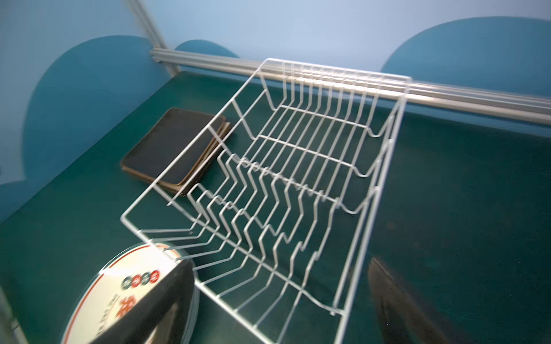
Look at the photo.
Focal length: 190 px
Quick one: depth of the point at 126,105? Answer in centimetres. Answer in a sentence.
In this image, the depth of the point at 126,105 is roughly 71.8 cm.

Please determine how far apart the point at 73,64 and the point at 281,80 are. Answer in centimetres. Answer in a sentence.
The straight-line distance between the point at 73,64 and the point at 281,80 is 62.7 cm.

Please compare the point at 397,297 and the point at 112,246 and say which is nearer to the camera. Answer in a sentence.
Of the point at 397,297 and the point at 112,246, the camera is closer to the point at 397,297.

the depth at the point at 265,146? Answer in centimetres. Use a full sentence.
The distance from the camera to the point at 265,146 comes out to 47.5 cm.

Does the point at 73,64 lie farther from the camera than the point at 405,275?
Yes.

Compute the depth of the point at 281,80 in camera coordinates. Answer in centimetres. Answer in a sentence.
The point at 281,80 has a depth from the camera of 52.3 cm.

